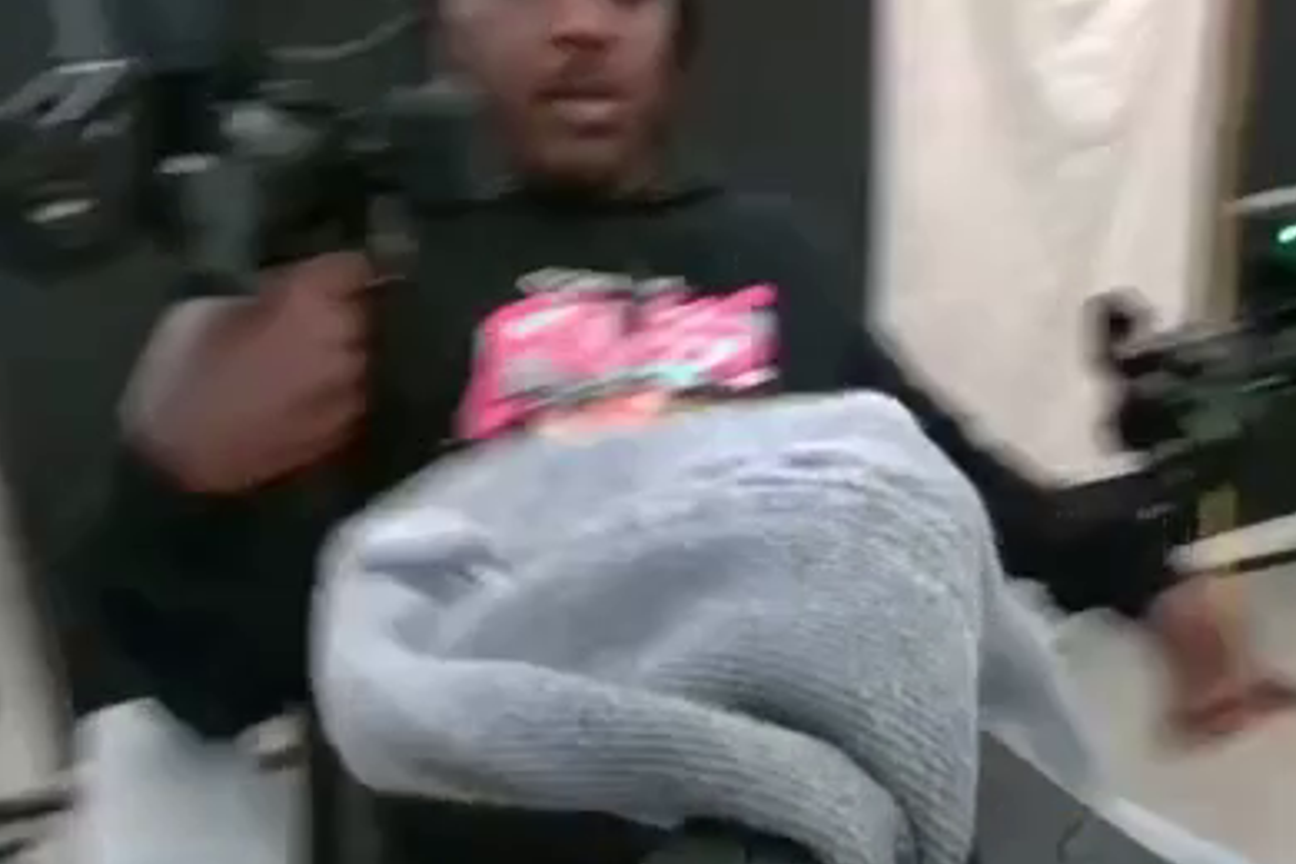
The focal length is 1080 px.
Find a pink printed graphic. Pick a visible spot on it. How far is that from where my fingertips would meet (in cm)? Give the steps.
Where the fingertips would meet: at (847, 723), depth ≈ 10.9 cm
Pink printed graphic: at (623, 353), depth ≈ 67.2 cm
Ahead = object depth - fingertip depth = 67.2 - 10.9 = 56.3 cm
Right of the fingertips ≈ -8.5 cm
Down from the fingertips ≈ -13.5 cm
Total distance = √(ahead² + right² + down²) = √(56.3² + (-8.5)² + (-13.5)²) = 58.5 cm
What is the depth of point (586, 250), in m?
0.693
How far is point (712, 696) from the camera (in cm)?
8.5
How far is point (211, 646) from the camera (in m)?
0.612
